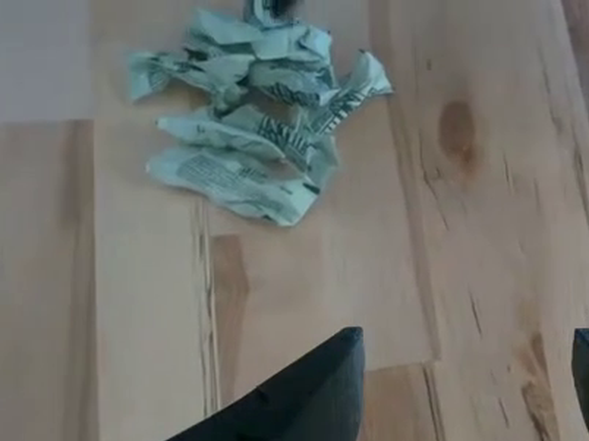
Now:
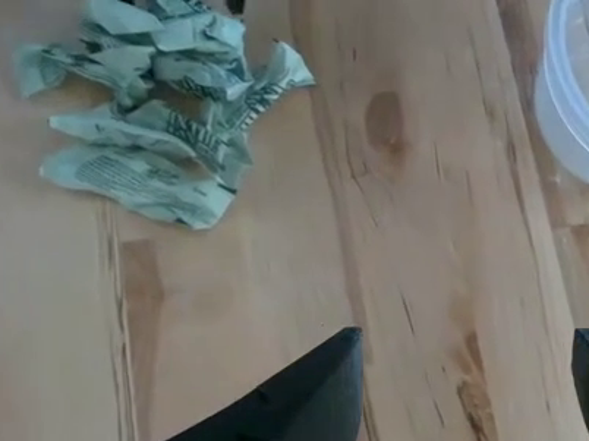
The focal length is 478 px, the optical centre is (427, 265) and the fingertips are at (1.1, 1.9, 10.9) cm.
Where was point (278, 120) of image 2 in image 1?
[359, 126]
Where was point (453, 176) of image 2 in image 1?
[522, 183]
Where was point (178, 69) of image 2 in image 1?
[271, 76]
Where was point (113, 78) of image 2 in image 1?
[213, 84]
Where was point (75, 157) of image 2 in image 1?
[177, 156]
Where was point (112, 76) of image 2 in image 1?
[211, 82]
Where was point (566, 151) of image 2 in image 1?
out of view
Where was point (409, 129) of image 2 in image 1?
[480, 137]
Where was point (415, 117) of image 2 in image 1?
[485, 126]
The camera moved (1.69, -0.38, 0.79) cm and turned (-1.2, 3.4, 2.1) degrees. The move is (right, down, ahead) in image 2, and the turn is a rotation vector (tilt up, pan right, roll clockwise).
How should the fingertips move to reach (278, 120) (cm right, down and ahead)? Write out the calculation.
Match in image 1: (359, 126)
Lens distortion: small
Corrected for the turn = (359, 126) rotated by (1.2, -3.4, -2.1) degrees = (324, 117)
Disparity in x = 324 - 278 = 46 px
Pixels from centre = 324 - 427 = -103 px
Depth = (focal length * move right - pixels from centre * move ahead) / disparity = (478 * 1.69 - (-103) * 0.79) / 46 = (807.82 - (-81.37)) / 46 = 889.19 / 46 = 19.3 cm
Right of the camera = (x - centre x) * depth / focal length = (278 - 427) * 19.3 / 478 = -6.0 cm
Down from the camera = (y - centre y) * depth / focal length = (120 - 265) * 19.3 / 478 = -5.9 cm
Offset = (right, down, depth) - fingertips = (-6.0, -5.9, 19.3) - (1.1, 1.9, 10.9) = (-7.1, -7.8, 8.4) cm
Between the fingers? no
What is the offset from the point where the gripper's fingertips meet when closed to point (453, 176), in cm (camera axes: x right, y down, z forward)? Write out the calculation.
Match in image 1: (522, 183)
Lens distortion: small
Corrected for the turn = (522, 183) rotated by (1.2, -3.4, -2.1) degrees = (490, 171)
Disparity in x = 490 - 453 = 37 px
Pixels from centre = 490 - 427 = 63 px
Depth = (focal length * move right - pixels from centre * move ahead) / disparity = (478 * 1.69 - 63 * 0.79) / 37 = (807.82 - 49.77) / 37 = 758.05 / 37 = 20.5 cm
Right of the camera = (x - centre x) * depth / focal length = (453 - 427) * 20.5 / 478 = 1.1 cm
Down from the camera = (y - centre y) * depth / focal length = (176 - 265) * 20.5 / 478 = -3.8 cm
Offset = (right, down, depth) - fingertips = (1.1, -3.8, 20.5) - (1.1, 1.9, 10.9) = (0.0, -5.7, 9.6) cm
Between the fingers? no
